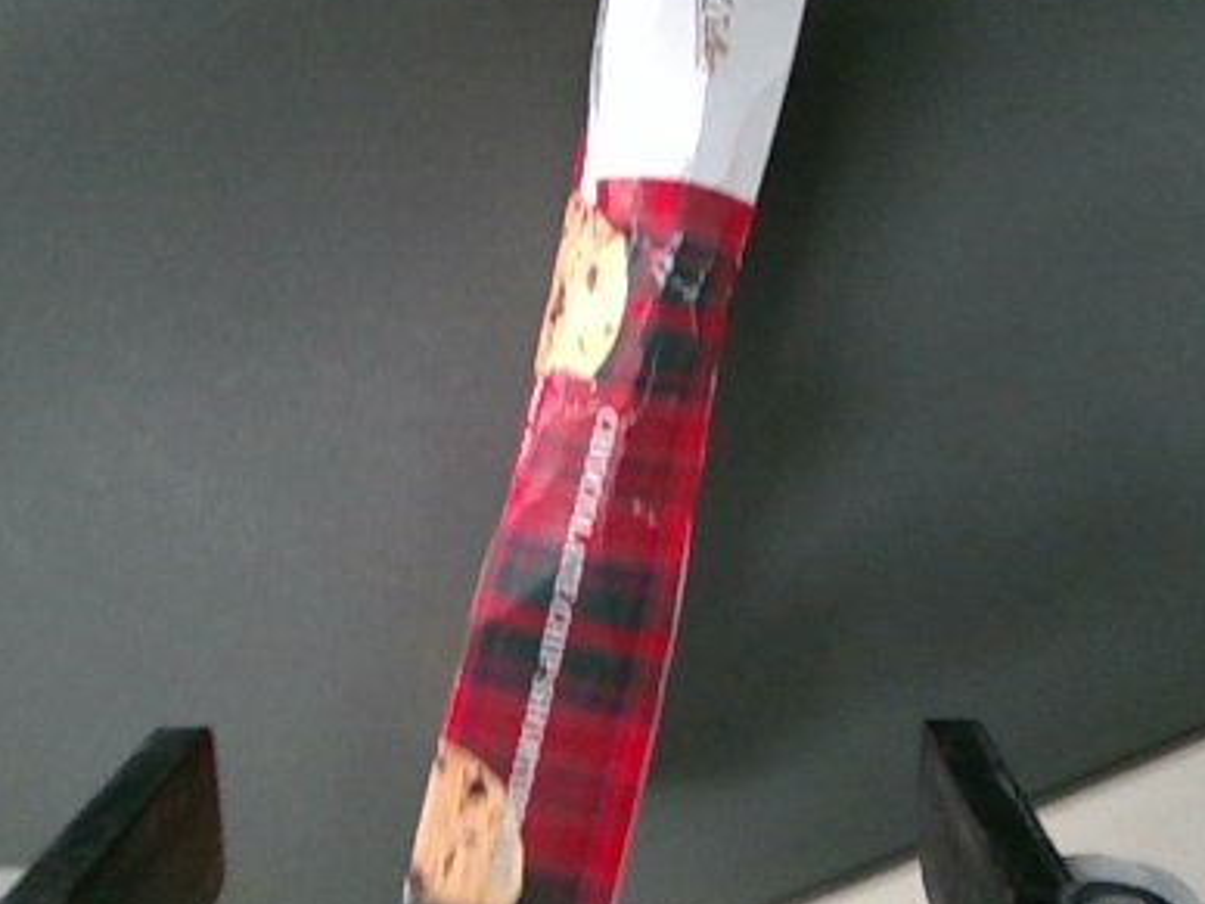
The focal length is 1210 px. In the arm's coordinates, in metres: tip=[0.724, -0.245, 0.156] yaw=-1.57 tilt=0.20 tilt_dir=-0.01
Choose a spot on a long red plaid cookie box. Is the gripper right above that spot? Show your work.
Long red plaid cookie box: pixel (635, 389)
Spot straight below the gripper: (580, 636)
Error right in the image ≈ 0.010 m
Error up in the image ≈ 0.045 m
Image right, in the arm's axes = (cos(yaw), sin(yaw)) = (cos(-1.57), sin(-1.57)) = (0.001, -1.000)
Image up, in the arm's axes = (-sin(yaw), cos(yaw)) = (1.000, 0.001)
Move = error right * image right + error up * image up = 0.010 * (0.001, -1.000) + 0.045 * (1.000, 0.001) = (0.045, -0.010) m
Target = tip + move = (0.724, -0.245) + (0.045, -0.010) = (0.769, -0.255) m
Length of the move = sqrt(0.045^2 + (-0.010)^2) = 0.046 m
Lined up (within 0.02 m)? 0.046 >= 0.02, so no
